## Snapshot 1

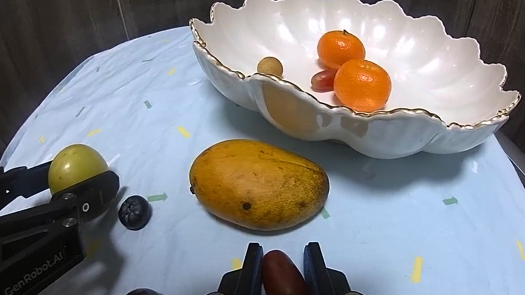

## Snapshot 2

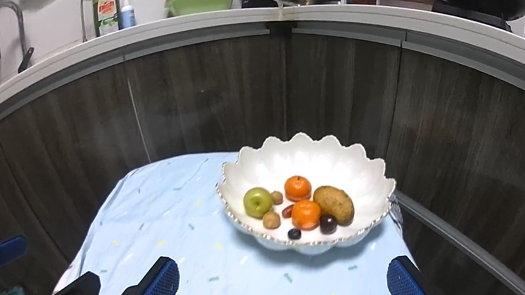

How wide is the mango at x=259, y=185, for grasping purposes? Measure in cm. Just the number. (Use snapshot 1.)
4.5
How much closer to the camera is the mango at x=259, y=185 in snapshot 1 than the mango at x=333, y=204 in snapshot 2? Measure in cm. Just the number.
26.8
